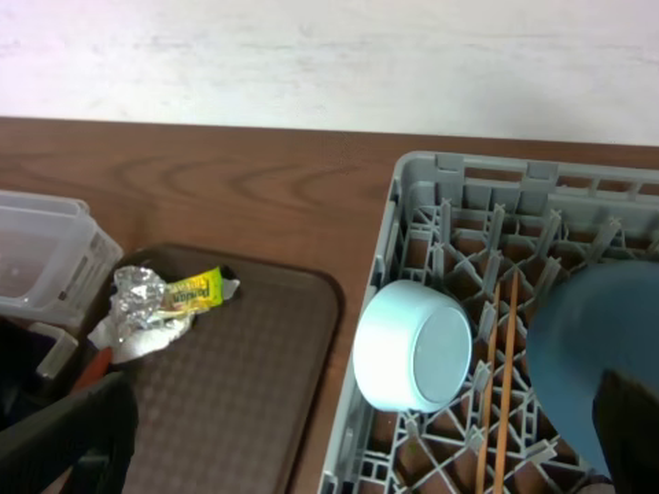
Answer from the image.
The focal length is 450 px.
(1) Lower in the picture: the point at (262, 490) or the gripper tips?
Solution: the point at (262, 490)
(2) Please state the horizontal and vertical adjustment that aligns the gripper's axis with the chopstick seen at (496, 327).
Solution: 12.9 centimeters right, then 19.4 centimeters down
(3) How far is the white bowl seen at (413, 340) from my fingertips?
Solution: 26.4 centimeters
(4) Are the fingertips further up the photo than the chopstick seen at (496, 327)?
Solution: no
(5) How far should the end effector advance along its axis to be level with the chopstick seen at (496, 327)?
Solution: 30.8 centimeters
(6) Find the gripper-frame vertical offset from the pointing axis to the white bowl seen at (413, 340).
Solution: 14.5 centimeters down
